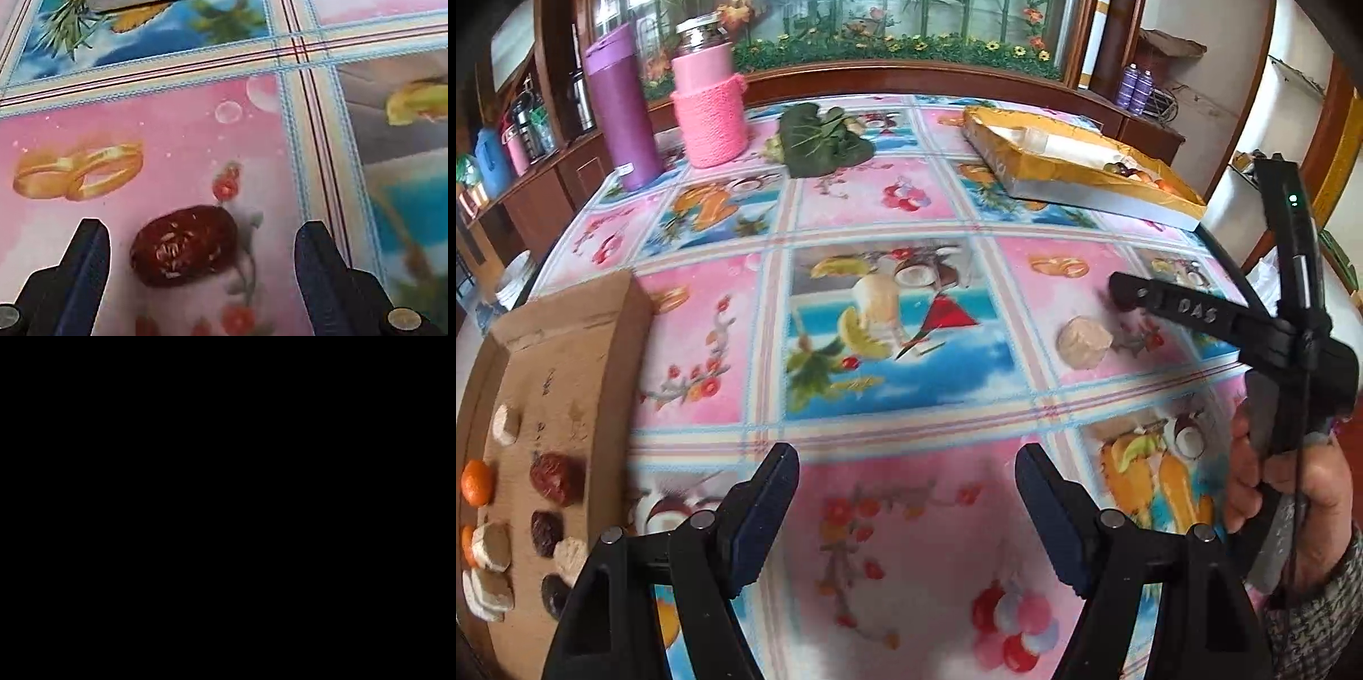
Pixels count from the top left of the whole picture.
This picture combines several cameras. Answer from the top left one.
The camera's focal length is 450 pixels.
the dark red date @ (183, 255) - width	2.1 centimeters.
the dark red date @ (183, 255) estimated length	3.3 centimeters.
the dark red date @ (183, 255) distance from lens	12.3 centimeters.
